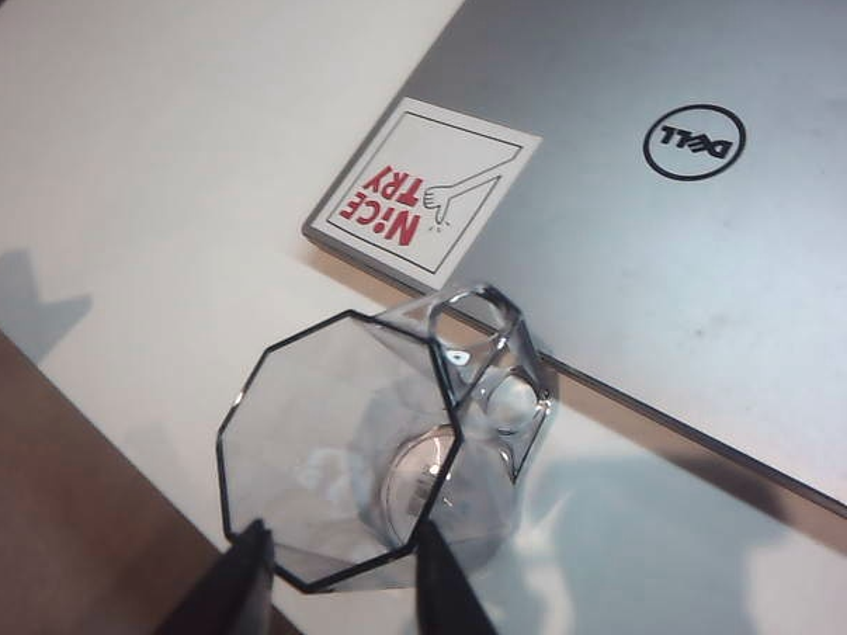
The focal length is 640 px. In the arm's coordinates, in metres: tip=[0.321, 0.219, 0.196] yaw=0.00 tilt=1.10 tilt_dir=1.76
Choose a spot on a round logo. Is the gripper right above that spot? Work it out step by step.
Round logo: at (698, 139)
Where the gripper would land: (547, 618)
Gap right in the image: about 0.086 m
Gap up in the image: about 0.182 m
Image right, in the arm's axes = (cos(yaw), sin(yaw)) = (cos(0.00), sin(0.00)) = (1.000, 0.000)
Image up, in the arm's axes = (-sin(yaw), cos(yaw)) = (0.000, 1.000)
Move = gap right * image right + gap up * image up = 0.086 * (1.000, 0.000) + 0.182 * (0.000, 1.000) = (0.086, 0.182) m
Goal = tip + move = (0.321, 0.219) + (0.086, 0.182) = (0.407, 0.401) m
Distance to move = sqrt(0.086^2 + 0.182^2) = 0.201 m
Lined up (within 0.02 m)? 0.201 >= 0.02, so no
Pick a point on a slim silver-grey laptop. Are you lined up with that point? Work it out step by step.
Slim silver-grey laptop: at (665, 240)
Where the gripper would land: (547, 618)
Gap right in the image: about 0.065 m
Gap up in the image: about 0.136 m
Image right, in the arm's axes = (cos(yaw), sin(yaw)) = (cos(0.00), sin(0.00)) = (1.000, 0.000)
Image up, in the arm's axes = (-sin(yaw), cos(yaw)) = (0.000, 1.000)
Move = gap right * image right + gap up * image up = 0.065 * (1.000, 0.000) + 0.136 * (0.000, 1.000) = (0.065, 0.136) m
Goal = tip + move = (0.321, 0.219) + (0.065, 0.136) = (0.386, 0.355) m
Distance to move = sqrt(0.065^2 + 0.136^2) = 0.151 m
Lined up (within 0.02 m)? 0.151 >= 0.02, so no
